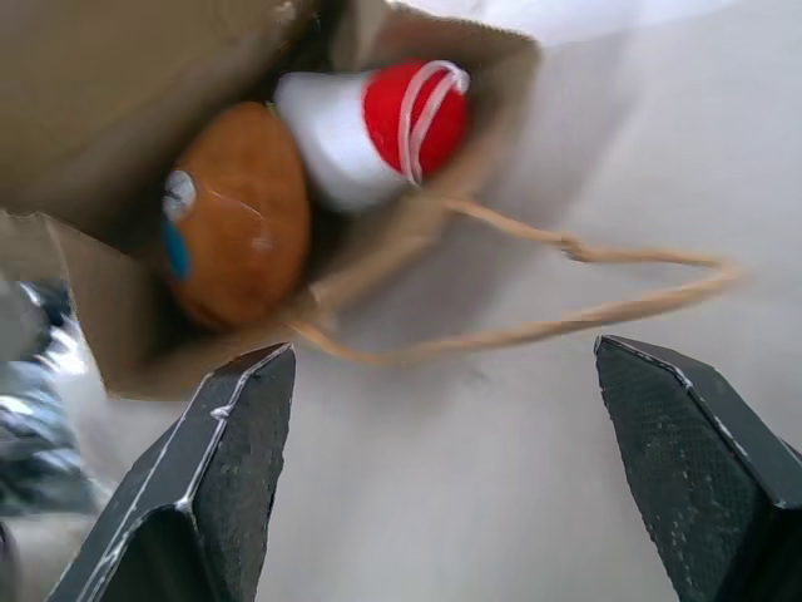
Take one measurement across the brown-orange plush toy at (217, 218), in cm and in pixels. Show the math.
Actual span ≈ 5.7 cm
Opposite edges: (164, 227), (308, 204)
Span in pixels = √((308 − 164)² + (227 − 204)²) = 146 px
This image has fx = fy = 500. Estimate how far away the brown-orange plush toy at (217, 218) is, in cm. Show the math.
Depth = focal length × actual span ÷ span in pixels = 500 × 5.7 ÷ 146 = 19.5 cm
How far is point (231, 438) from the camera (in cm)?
6.6
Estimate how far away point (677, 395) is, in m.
0.07
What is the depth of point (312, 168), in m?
0.20
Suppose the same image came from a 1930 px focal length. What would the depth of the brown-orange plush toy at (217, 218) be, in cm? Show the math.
Depth = focal length × actual span ÷ span in pixels = 1930 × 5.7 ÷ 146 = 75.3 cm
